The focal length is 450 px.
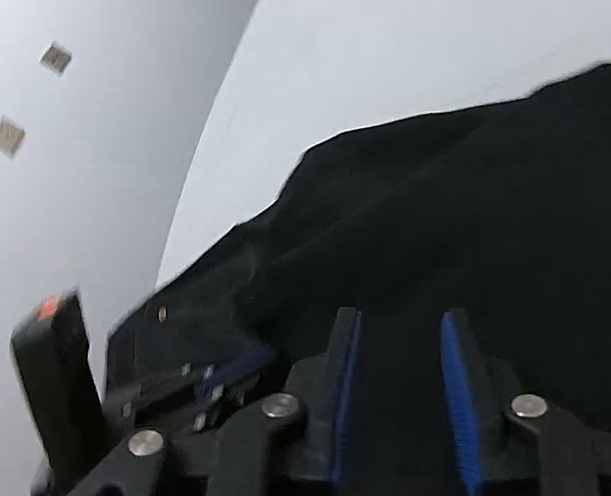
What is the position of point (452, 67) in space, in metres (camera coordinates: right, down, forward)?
(0.105, -0.133, 0.304)

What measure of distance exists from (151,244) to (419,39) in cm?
132.7

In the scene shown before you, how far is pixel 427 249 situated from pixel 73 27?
1.81 m

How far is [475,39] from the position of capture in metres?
0.30

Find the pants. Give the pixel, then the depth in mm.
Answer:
(508, 223), 195 mm

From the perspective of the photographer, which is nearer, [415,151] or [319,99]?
[415,151]

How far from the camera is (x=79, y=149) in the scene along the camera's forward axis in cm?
141.1

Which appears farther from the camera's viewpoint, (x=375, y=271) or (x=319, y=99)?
(x=319, y=99)

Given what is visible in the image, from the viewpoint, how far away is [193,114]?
1766 mm

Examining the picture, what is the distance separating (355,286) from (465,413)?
0.540 ft

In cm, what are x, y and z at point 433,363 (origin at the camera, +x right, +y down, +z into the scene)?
(5.8, 5.5, 20.4)

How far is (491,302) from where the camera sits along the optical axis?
0.19 m

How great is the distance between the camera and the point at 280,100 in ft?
1.82

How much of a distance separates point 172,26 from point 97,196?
2.931 ft

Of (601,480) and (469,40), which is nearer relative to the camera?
(601,480)

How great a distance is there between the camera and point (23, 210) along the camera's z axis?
48.40 inches

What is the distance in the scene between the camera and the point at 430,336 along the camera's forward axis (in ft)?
0.68

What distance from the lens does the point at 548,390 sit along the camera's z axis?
0.505 ft
